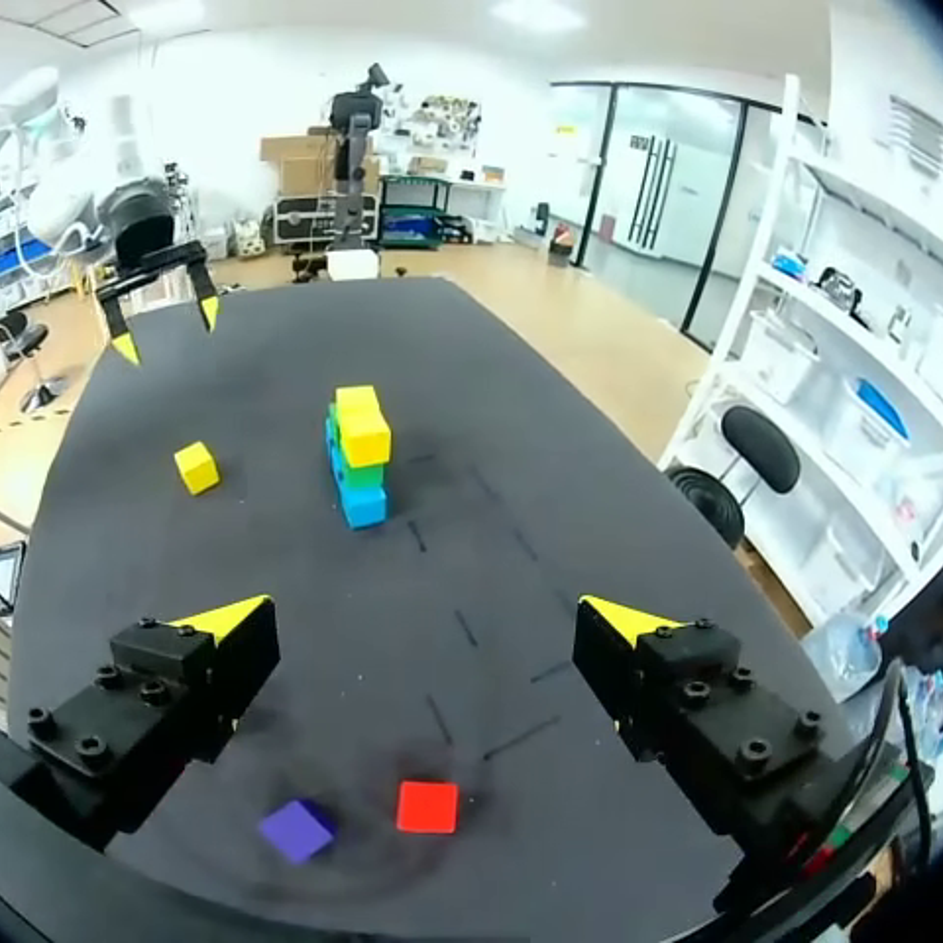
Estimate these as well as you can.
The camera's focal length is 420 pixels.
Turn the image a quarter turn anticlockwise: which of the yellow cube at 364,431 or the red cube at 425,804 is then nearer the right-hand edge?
the red cube
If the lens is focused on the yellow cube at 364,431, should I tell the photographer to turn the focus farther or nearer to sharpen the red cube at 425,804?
nearer
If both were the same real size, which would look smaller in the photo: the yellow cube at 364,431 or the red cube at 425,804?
the yellow cube
